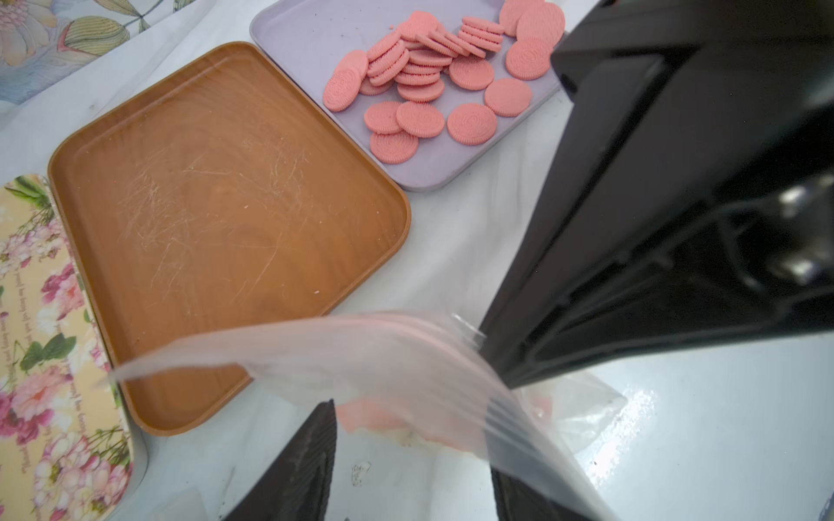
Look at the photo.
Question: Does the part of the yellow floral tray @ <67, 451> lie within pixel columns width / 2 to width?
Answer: no

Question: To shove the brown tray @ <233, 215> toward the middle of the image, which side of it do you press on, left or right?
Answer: left

